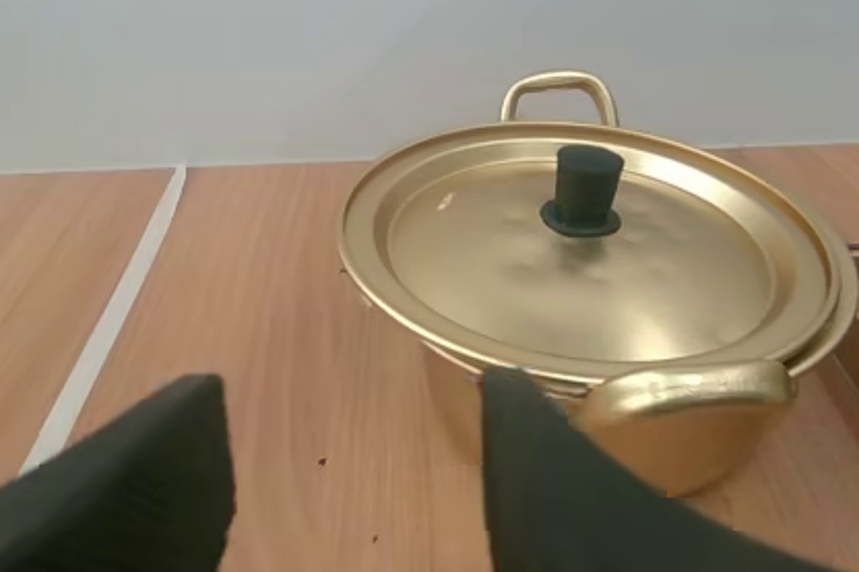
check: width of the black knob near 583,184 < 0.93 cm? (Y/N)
N

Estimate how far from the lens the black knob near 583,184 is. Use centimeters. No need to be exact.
27

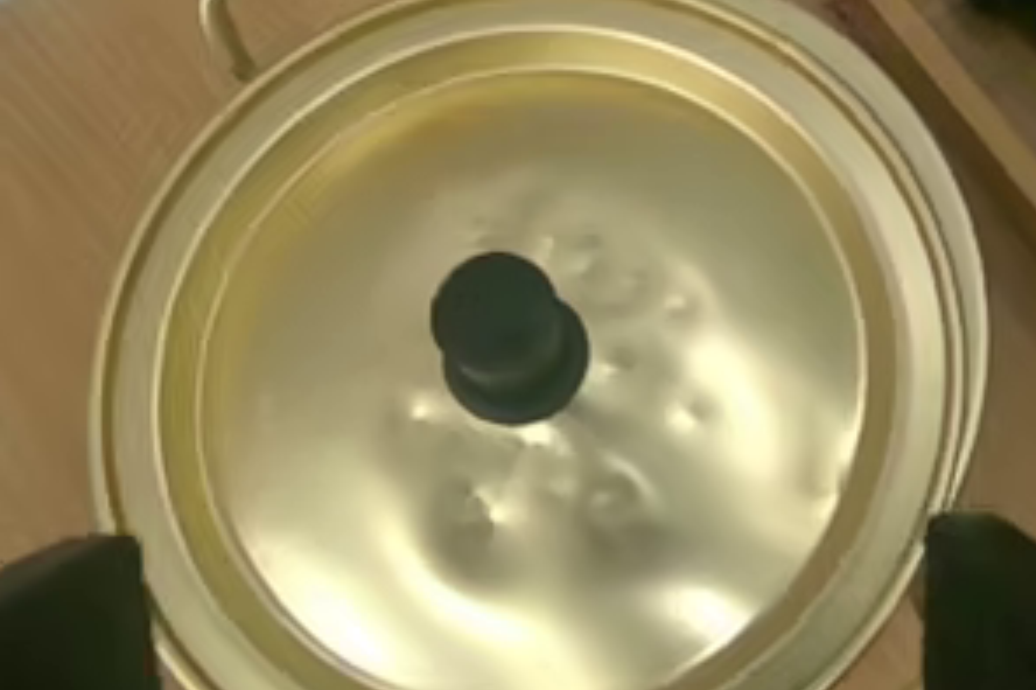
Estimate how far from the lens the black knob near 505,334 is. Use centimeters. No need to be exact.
24

